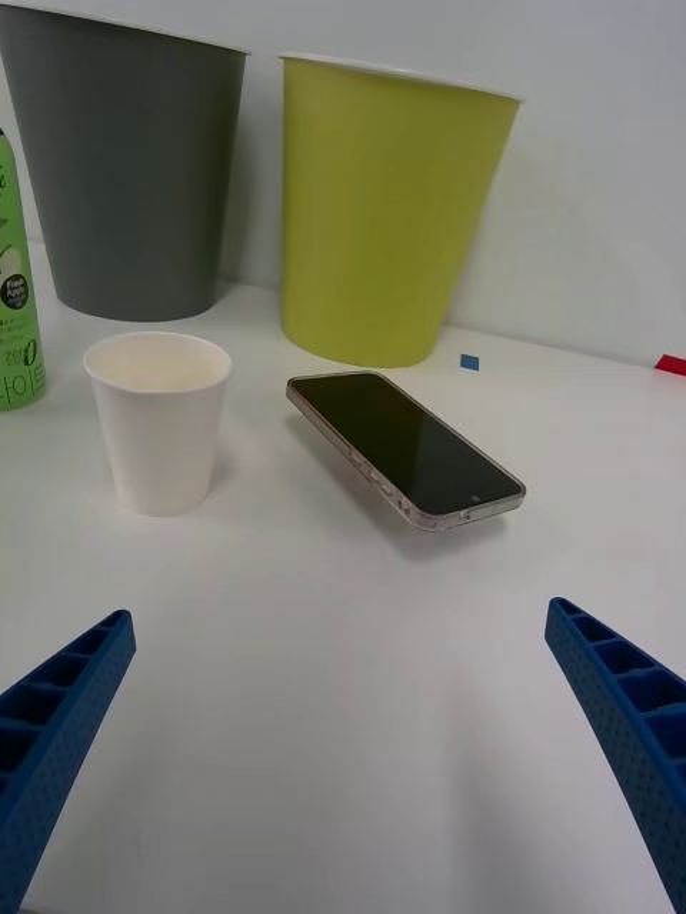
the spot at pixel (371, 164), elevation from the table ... 16.8cm
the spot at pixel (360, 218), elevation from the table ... 12.8cm
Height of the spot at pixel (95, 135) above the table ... 15.4cm
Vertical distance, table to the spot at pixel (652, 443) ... 0.0cm
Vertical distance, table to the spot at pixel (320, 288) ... 6.3cm
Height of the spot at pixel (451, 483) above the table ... 3.7cm
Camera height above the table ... 20.8cm
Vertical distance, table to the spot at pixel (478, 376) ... 0.0cm
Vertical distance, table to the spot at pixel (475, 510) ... 3.7cm
